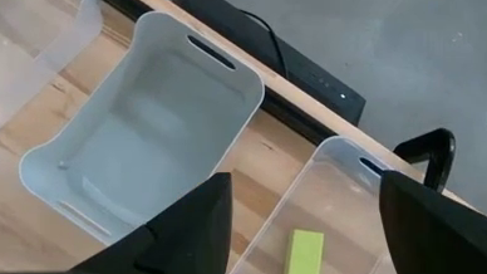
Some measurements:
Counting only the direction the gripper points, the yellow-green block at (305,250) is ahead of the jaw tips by 22.5 centimetres.
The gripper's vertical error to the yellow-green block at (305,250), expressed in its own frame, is 20.0 centimetres down.
